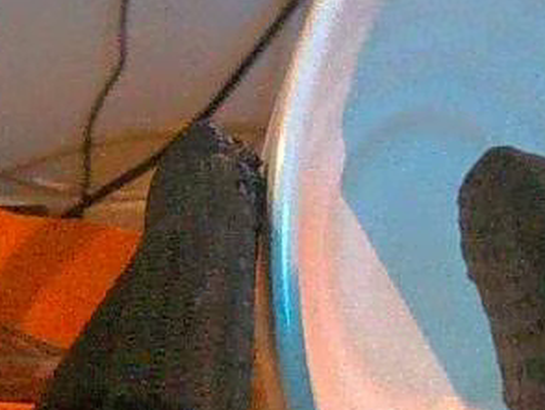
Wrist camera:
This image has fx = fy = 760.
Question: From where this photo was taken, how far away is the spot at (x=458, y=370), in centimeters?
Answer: It's about 14.9 centimeters away.

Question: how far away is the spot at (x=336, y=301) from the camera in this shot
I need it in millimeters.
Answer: It's 134 millimeters away.

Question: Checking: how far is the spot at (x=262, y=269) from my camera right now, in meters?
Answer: 0.088 meters.

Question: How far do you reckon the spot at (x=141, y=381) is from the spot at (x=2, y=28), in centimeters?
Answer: I'd say 47.7 centimeters.

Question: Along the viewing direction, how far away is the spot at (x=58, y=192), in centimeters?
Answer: It's roughly 52.5 centimeters from the lens.

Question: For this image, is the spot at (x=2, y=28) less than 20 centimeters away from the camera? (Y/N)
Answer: N.

